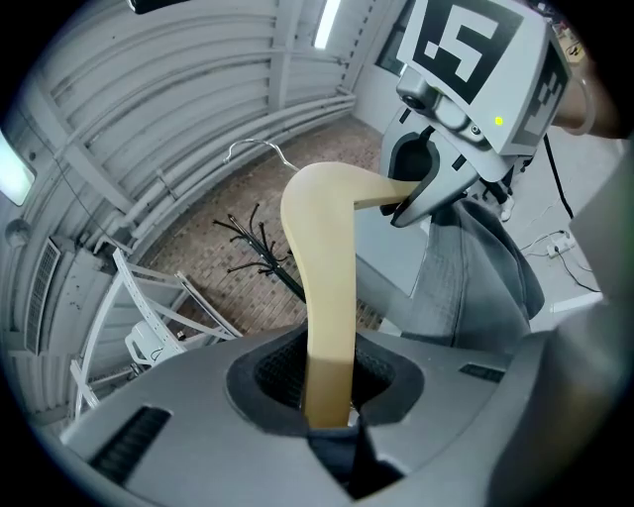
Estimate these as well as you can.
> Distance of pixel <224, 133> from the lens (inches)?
It's roughly 46.7in from the lens.
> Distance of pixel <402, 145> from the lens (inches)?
It's roughly 4.2in from the lens.
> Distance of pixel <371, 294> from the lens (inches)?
It's roughly 40.0in from the lens.
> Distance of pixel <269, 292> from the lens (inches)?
It's roughly 45.2in from the lens.
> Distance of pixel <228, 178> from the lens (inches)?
It's roughly 54.4in from the lens.
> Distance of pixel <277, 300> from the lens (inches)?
It's roughly 45.0in from the lens.
